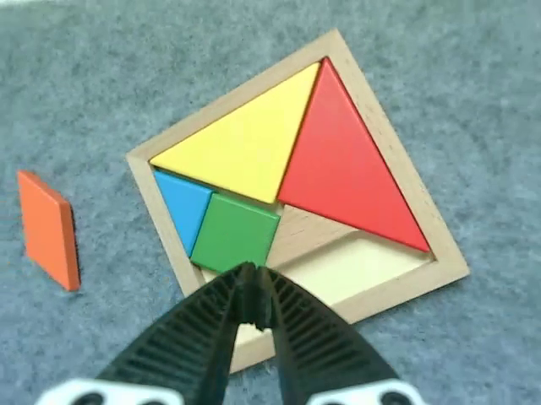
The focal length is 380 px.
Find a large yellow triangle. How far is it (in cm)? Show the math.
Position in the image: (241, 143)
Endpoints: (234, 111), (278, 187)
Span in pixels = sqrt((278 - 234)^2 + (187 - 111)^2) = 88 px
Physical span: about 4.2 cm
Distance = focal length * physical span / span in pixels = 380 * 4.2 / 88 = 18.1 cm
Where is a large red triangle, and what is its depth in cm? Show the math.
Position in the image: (347, 169)
Endpoints: (285, 203), (379, 153)
Span in pixels = sqrt((379 - 285)^2 + (203 - 153)^2) = 106 px
Physical span: about 4.6 cm
Distance = focal length * physical span / span in pixels = 380 * 4.6 / 106 = 16.5 cm
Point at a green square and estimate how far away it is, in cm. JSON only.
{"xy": [235, 234], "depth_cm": 17.6}
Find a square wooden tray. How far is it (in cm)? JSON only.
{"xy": [448, 262], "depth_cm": 15.4}
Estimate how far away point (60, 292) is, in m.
0.211
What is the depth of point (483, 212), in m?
0.160
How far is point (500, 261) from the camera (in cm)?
15.8
